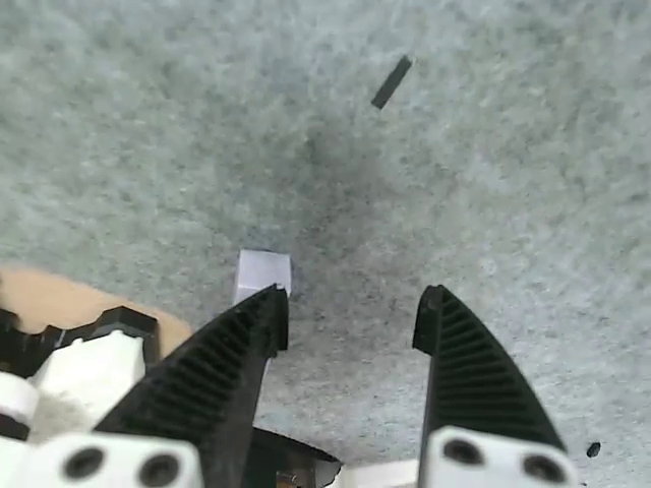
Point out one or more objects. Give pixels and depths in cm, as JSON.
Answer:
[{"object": "small lilac block", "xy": [262, 272], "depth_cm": 13.6}]

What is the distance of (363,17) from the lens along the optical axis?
0.092 metres

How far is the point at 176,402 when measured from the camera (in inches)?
3.51

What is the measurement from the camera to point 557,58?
100 mm

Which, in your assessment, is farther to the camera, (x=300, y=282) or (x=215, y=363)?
(x=300, y=282)

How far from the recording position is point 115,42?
9.3 cm

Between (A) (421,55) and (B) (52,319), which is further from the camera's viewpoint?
(B) (52,319)

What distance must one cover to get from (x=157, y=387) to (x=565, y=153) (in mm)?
110

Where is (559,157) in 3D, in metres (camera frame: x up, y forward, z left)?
(0.021, 0.118, -0.061)

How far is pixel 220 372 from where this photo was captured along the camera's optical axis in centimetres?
10.0

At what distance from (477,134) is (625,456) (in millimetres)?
252

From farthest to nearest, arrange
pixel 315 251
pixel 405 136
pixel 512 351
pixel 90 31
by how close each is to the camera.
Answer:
1. pixel 512 351
2. pixel 315 251
3. pixel 405 136
4. pixel 90 31

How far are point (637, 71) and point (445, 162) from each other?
4.6cm

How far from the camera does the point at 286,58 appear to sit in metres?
0.097

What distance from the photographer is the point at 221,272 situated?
5.55 inches

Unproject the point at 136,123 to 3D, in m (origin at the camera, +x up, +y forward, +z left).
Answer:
(0.026, 0.105, 0.042)

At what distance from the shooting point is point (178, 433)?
82 millimetres

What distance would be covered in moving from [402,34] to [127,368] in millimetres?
136
